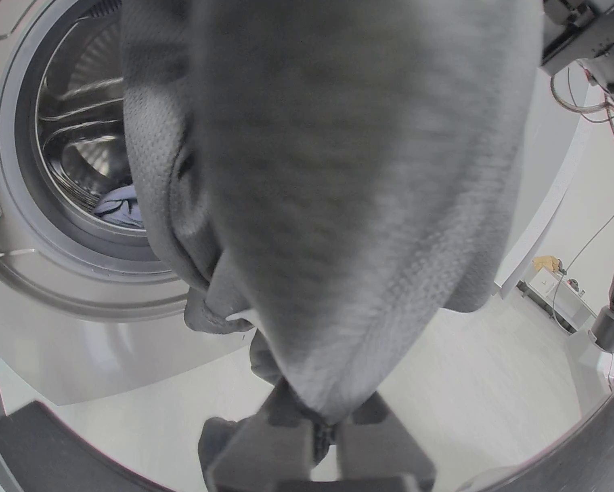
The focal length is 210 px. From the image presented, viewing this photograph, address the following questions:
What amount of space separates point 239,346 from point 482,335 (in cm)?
115.8

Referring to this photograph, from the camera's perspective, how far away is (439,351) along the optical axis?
67.1 cm

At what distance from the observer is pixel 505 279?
4.055 ft

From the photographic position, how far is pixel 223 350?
1.377 feet

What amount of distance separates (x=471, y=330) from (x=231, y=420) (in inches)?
43.81

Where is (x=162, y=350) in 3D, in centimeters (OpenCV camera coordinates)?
(-23.9, 17.4, 29.0)

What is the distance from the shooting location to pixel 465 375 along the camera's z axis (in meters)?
0.597

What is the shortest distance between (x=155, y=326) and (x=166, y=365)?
138 millimetres

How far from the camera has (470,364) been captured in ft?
2.134

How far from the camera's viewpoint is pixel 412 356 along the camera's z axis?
0.623 meters

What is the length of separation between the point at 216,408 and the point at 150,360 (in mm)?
171

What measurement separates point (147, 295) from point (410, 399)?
676mm

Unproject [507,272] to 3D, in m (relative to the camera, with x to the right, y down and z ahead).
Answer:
(1.562, 0.233, 1.215)

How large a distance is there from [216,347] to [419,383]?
59.5cm

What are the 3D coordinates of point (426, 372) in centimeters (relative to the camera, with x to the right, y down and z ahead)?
(39.3, 43.0, 57.7)

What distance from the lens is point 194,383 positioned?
1.227 feet

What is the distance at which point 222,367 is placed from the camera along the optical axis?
0.429 metres

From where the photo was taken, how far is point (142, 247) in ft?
0.759
